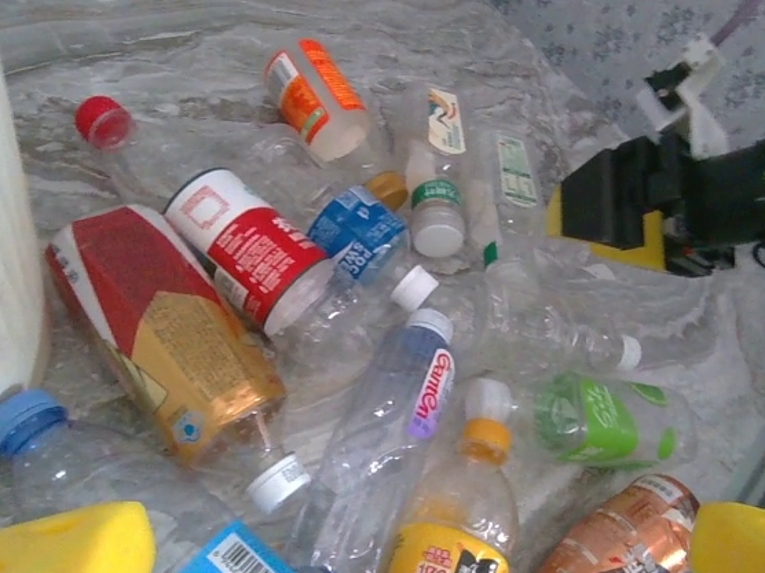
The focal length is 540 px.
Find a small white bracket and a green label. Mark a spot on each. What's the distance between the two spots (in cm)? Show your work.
Small white bracket: pixel (691, 117), depth ≈ 32.9 cm
Green label: pixel (438, 188), depth ≈ 42.2 cm
Gap in the image plane ≈ 15.3 cm
Depth gap = 42.2 - 32.9 = 9.3 cm
Total distance = sqrt(gap in the image plane^2 + depth gap^2) = sqrt(15.3^2 + 9.3^2) = 17.9 cm
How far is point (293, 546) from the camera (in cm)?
26.5
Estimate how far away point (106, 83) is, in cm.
41.8
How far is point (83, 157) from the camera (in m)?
0.377
